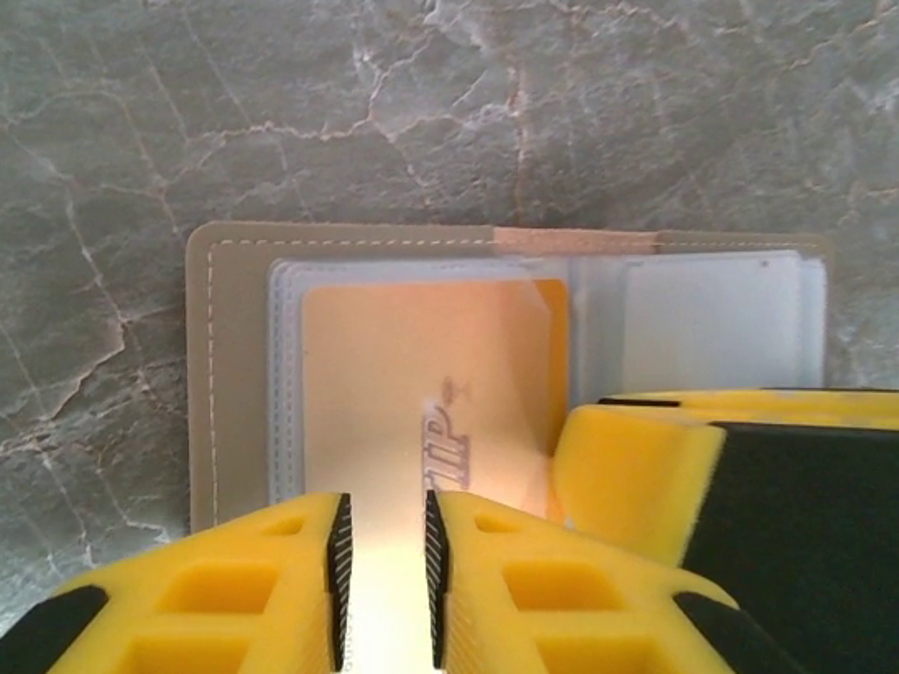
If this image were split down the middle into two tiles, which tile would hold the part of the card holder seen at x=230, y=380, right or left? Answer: left
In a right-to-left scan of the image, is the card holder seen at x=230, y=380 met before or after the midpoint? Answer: after
